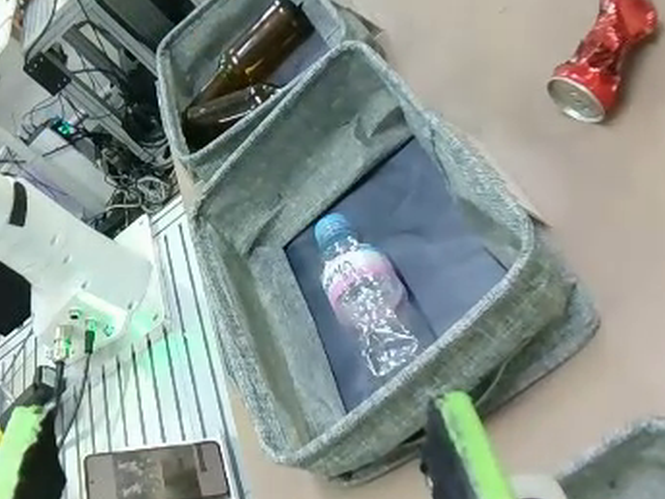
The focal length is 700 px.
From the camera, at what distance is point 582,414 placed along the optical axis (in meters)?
0.42

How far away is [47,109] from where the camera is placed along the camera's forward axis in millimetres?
2263

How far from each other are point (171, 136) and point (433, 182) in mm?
301

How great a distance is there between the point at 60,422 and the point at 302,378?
54.3 centimetres

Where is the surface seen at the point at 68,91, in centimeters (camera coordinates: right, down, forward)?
(-89.3, -53.9, 221.5)

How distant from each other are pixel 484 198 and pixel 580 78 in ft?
0.51

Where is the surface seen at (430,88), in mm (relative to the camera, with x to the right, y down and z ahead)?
(96, -154, 657)

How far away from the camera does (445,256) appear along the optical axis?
53.9 cm

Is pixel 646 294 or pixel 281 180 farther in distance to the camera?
pixel 281 180

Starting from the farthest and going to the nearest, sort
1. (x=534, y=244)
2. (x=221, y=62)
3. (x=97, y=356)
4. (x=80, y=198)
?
(x=80, y=198) > (x=97, y=356) > (x=221, y=62) > (x=534, y=244)

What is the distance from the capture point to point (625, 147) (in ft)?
1.64

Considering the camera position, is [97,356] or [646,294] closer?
[646,294]

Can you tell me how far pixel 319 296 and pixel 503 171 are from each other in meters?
0.18

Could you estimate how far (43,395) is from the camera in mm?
926

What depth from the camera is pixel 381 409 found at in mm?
403

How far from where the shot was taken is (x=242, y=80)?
81.6cm

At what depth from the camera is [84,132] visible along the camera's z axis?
2.37 m

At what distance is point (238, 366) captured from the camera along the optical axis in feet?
1.61

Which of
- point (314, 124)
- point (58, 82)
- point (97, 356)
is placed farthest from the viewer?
point (58, 82)

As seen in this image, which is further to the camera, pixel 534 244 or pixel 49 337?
pixel 49 337

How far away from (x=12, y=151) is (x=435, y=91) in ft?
6.59

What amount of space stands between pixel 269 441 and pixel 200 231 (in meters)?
0.22

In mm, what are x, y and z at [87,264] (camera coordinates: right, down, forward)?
(-332, 22, 910)
